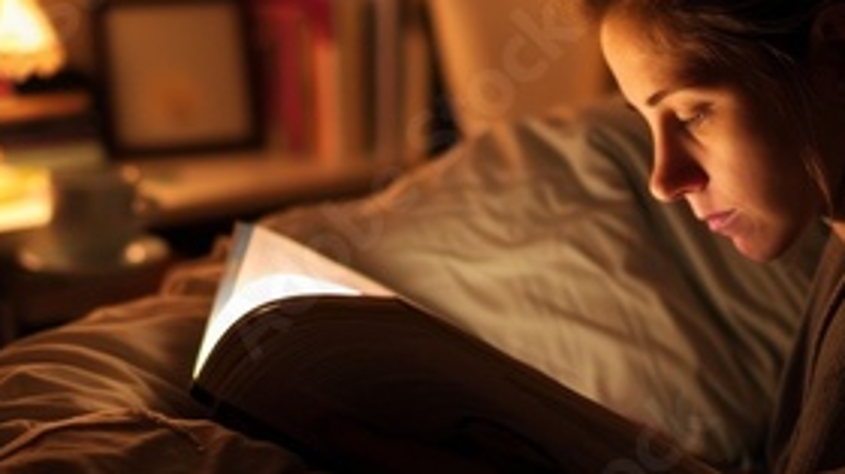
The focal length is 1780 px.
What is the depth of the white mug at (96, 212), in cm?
218.0
